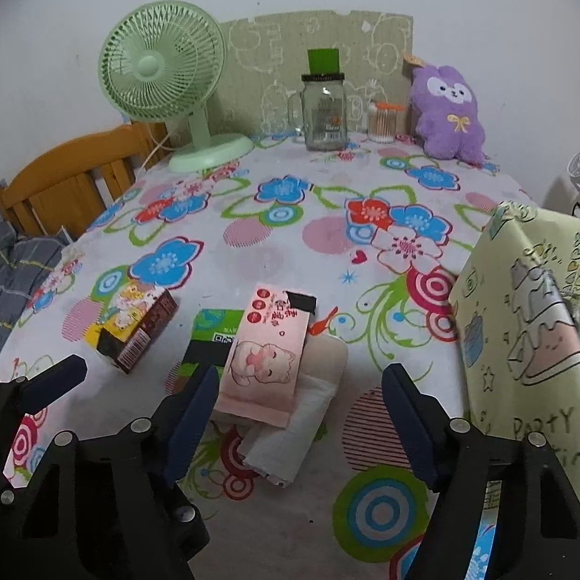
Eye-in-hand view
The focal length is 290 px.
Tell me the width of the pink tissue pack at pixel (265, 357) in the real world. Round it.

Around 4 centimetres

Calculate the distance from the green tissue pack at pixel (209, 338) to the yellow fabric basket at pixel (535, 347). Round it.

Around 17 centimetres

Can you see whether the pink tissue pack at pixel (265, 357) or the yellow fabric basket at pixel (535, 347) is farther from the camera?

The pink tissue pack

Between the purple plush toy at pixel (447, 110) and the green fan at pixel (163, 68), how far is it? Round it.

Around 45 centimetres

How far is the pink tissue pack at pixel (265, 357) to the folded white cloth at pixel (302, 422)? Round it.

Around 4 centimetres

